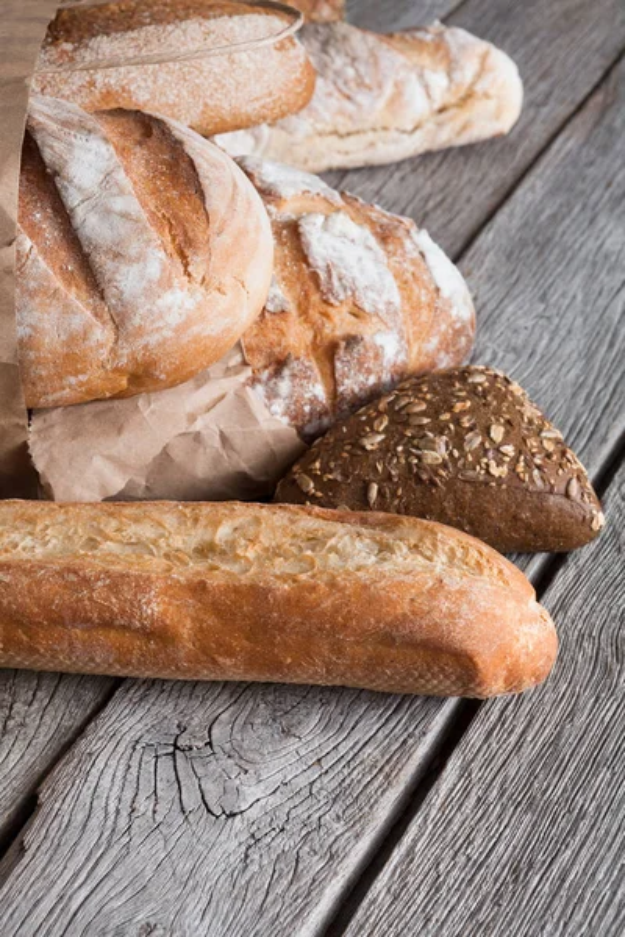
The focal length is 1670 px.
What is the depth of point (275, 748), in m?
0.70
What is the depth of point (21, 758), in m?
0.70
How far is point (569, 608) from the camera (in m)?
0.76
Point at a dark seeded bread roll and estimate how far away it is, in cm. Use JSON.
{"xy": [457, 464], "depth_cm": 75.5}
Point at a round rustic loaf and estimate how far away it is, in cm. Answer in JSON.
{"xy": [128, 253], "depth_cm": 72.1}
